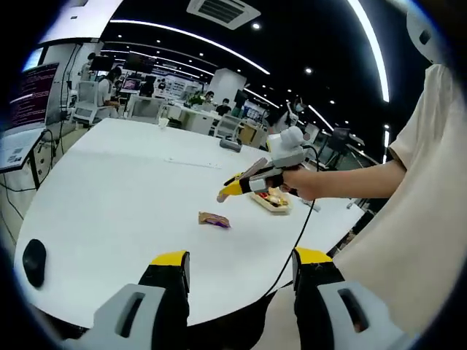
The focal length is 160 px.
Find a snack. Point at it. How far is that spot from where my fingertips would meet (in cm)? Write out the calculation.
Where the fingertips would meet: at (235, 239), depth ≈ 12.4 cm
Snack: at (205, 218), depth ≈ 39.8 cm
Ahead = object depth - fingertip depth = 39.8 - 12.4 = 27.4 cm
Right of the fingertips ≈ -8.6 cm
Down from the fingertips ≈ 5.3 cm
Distance = √(ahead² + right² + down²) = √(27.4² + (-8.6)² + 5.3²) = 29.2 cm
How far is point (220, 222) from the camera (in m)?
0.404
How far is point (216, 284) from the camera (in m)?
0.245
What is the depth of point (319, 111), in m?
4.823
